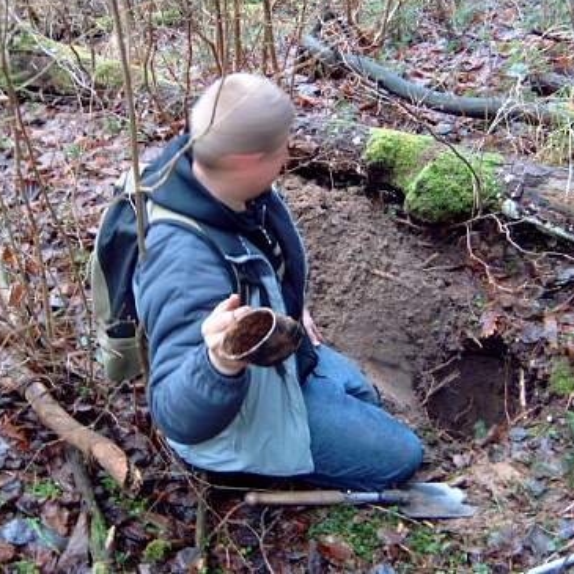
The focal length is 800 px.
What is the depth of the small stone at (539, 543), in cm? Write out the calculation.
Endpoints: (529, 528), (553, 552)
Physical size ≈ 13.0 cm
Size in pixels = √((553 − 529)² + (552 − 528)²) = 34 px
Distance from the camera = focal length × physical size / size in pixels = 800 × 13.0 / 34 = 305.9 cm
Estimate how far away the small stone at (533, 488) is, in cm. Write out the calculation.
Endpoints: (523, 488), (546, 488)
Physical size ≈ 9.3 cm
Size in pixels = 546 − 523 = 23 px
Distance from the camera = focal length × physical size / size in pixels = 800 × 9.3 / 23 = 323.5 cm
